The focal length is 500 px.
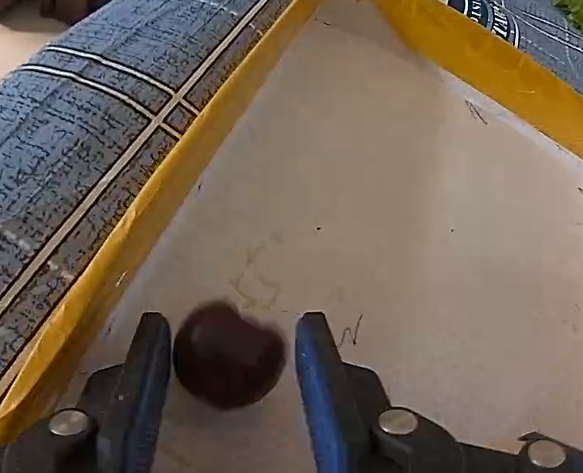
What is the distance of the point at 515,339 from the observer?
0.193 metres

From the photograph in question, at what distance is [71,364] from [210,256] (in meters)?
0.062

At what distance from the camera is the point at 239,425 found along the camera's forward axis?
0.139 metres

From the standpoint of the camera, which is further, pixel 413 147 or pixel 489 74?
pixel 489 74

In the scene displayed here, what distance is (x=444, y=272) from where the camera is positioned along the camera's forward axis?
0.646 feet

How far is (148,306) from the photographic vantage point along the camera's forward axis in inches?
5.69

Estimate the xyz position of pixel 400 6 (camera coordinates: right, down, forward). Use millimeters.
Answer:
(62, -124, 247)

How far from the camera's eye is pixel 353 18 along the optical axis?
0.250 metres

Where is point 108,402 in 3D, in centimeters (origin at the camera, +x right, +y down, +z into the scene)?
(-3.5, 3.3, 8.9)

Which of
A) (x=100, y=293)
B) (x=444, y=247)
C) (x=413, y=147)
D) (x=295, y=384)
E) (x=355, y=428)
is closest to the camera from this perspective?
(x=355, y=428)

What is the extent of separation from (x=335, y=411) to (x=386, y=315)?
0.303ft

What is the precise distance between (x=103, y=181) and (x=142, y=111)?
0.036m

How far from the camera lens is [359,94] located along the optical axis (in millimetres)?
231

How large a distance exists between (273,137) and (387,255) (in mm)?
65

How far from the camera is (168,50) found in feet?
0.654

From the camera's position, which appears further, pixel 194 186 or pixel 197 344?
pixel 194 186

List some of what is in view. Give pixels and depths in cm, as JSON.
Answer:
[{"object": "plum", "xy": [229, 355], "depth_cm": 12.7}]

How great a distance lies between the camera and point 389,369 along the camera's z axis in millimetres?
166
